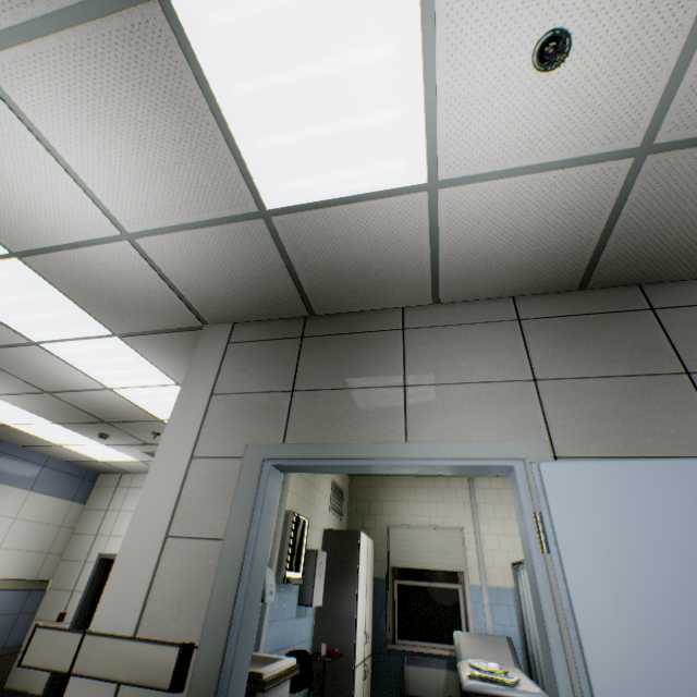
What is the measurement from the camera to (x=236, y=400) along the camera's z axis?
8.59 ft

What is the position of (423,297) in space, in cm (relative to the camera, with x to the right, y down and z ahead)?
(57, -39, 265)

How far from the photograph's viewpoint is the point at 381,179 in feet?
6.25

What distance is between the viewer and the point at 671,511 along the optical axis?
1.57 metres

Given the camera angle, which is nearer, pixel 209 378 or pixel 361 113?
pixel 361 113

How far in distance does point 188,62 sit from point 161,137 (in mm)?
408

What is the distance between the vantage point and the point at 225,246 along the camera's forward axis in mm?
2367

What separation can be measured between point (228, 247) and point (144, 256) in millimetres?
664

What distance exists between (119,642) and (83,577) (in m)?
7.45

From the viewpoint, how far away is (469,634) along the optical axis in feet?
16.8

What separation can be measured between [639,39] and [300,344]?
7.88 feet

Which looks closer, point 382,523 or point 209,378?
point 209,378

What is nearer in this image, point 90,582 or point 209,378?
point 209,378

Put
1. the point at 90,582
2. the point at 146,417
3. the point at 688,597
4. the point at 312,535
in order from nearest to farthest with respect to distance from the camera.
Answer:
the point at 688,597 < the point at 312,535 < the point at 146,417 < the point at 90,582

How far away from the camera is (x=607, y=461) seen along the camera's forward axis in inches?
68.9

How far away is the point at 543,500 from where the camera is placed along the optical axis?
1.79 m

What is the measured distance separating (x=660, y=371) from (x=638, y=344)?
0.20 metres

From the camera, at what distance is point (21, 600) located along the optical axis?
670 centimetres

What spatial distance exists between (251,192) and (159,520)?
82.5 inches

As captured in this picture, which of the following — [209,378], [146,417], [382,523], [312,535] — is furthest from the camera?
[382,523]

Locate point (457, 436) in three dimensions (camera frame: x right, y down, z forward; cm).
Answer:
(66, 53, 211)

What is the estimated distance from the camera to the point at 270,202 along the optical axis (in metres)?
2.06

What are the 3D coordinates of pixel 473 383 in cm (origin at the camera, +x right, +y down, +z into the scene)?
(81, 23, 228)
